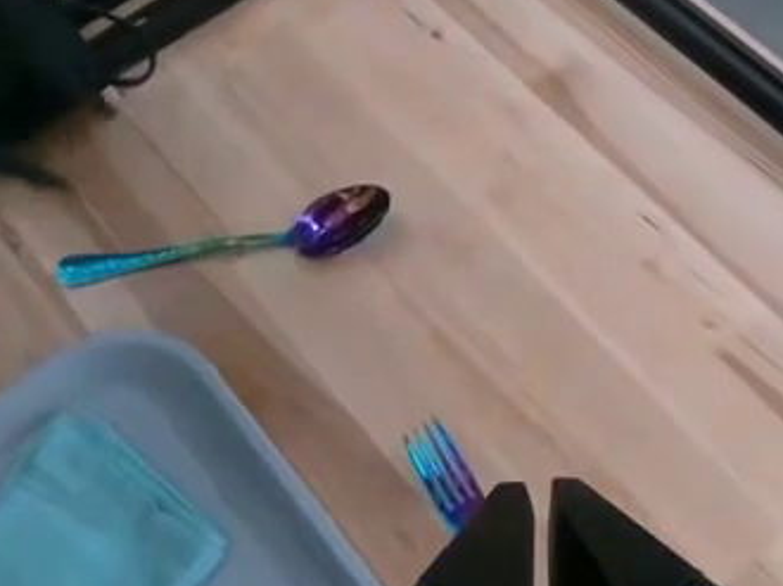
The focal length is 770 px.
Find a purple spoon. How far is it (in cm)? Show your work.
Position in the image: (342, 214)
Edges: (70, 289), (388, 209)
Size in the image = √((388 - 70)² + (289 - 209)²) = 328 px
True size ≈ 19.8 cm
Distance = focal length · true size / size in the image = 770 · 19.8 / 328 = 46.5 cm
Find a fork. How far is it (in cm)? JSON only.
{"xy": [437, 461], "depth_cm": 41.4}
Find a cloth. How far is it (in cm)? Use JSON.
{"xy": [62, 577], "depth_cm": 39.0}
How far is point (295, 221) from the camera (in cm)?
47.0
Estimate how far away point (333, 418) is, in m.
0.425
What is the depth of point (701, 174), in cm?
47.3
